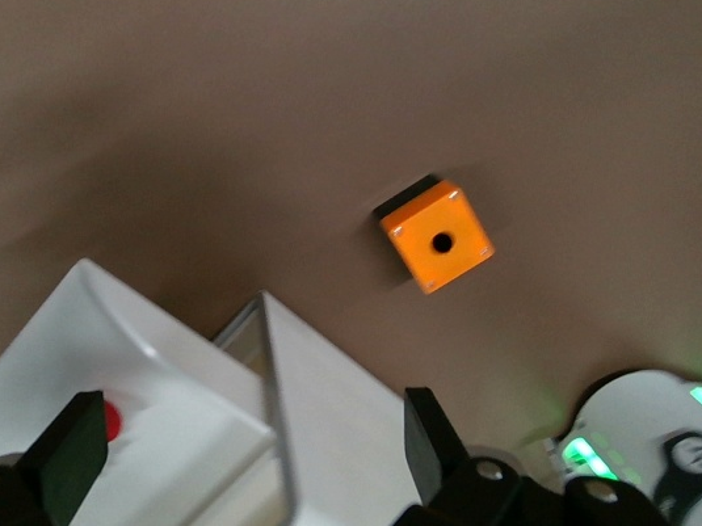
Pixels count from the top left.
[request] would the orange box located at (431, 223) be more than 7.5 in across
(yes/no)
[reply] no
